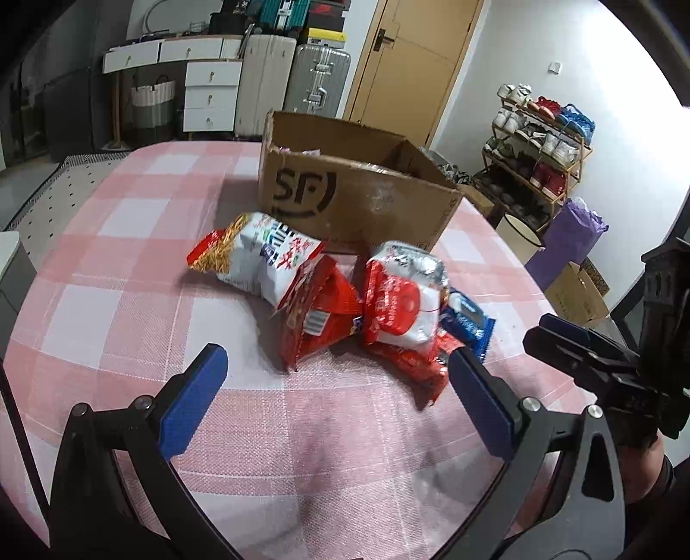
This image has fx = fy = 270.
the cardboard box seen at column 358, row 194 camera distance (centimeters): 27.5
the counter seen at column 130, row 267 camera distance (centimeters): 23.0
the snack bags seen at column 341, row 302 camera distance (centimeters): 19.6
